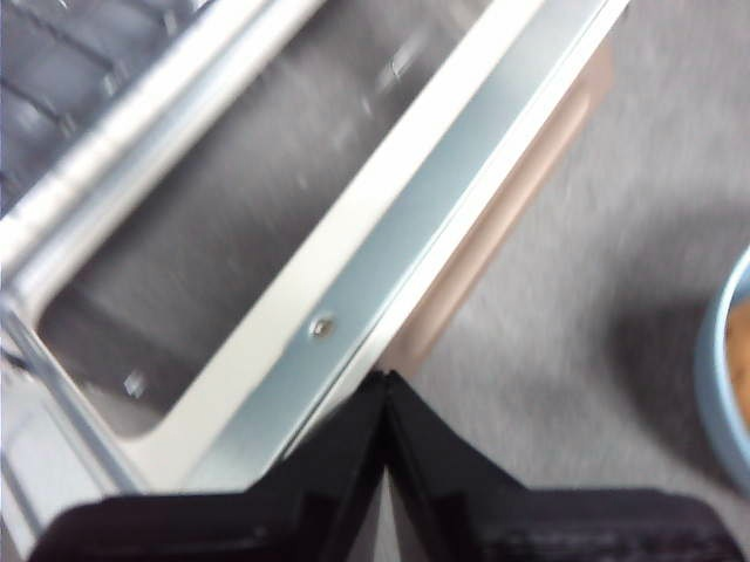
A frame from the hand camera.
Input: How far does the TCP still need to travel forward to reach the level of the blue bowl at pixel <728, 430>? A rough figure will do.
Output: approximately 5 centimetres
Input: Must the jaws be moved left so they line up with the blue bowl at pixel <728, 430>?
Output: nope
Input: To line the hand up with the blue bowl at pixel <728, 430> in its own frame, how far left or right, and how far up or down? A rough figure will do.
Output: 12 centimetres to the right and 4 centimetres down
